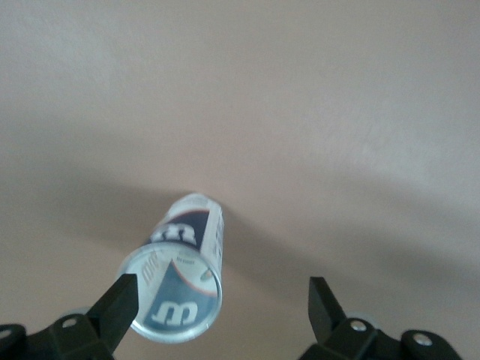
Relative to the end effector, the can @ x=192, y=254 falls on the left.
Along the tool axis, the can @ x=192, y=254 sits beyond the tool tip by 6.2 cm.
